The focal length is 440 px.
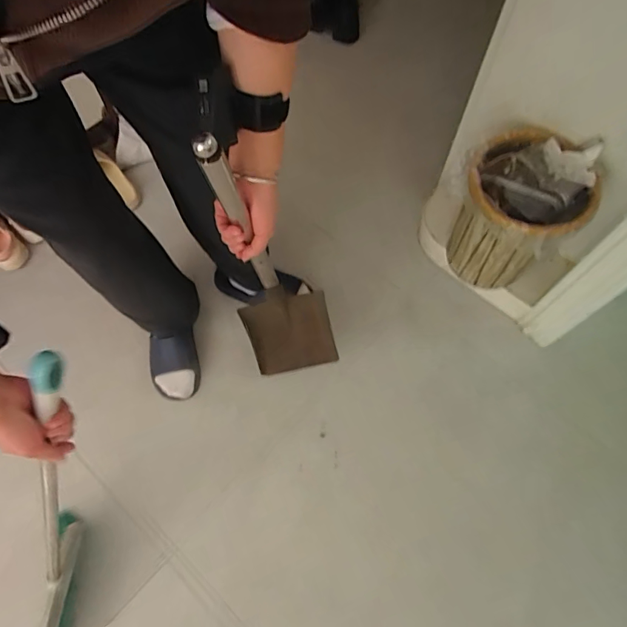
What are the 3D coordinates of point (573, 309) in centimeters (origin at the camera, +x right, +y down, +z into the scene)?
(54.2, -0.4, 93.9)

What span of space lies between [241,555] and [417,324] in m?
0.67

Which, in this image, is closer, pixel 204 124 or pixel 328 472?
pixel 204 124

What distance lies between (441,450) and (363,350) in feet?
0.97

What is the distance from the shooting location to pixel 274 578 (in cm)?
87.1

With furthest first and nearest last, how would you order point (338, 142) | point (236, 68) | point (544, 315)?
point (338, 142) → point (544, 315) → point (236, 68)

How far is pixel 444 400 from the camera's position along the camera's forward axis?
1.05 metres

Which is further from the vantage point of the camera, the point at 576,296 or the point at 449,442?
the point at 449,442

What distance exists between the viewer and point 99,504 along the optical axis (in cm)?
89.9

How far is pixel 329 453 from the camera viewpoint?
3.143ft

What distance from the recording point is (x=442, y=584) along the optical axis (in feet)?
2.83

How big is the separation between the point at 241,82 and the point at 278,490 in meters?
0.80

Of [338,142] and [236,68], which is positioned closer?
[236,68]

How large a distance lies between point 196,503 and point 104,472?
0.694 feet

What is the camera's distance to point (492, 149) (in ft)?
2.87

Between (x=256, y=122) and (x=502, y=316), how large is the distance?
823 millimetres

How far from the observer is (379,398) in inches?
41.09

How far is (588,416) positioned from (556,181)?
0.55 m

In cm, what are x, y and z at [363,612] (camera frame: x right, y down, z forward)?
(9.8, 59.1, 83.2)

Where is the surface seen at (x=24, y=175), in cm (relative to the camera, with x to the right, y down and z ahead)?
(-33.7, -15.9, 51.4)

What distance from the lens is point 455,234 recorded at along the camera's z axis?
0.97m

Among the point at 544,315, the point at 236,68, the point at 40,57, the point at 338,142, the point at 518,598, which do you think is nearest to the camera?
the point at 40,57

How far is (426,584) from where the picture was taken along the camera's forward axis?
85.8 centimetres
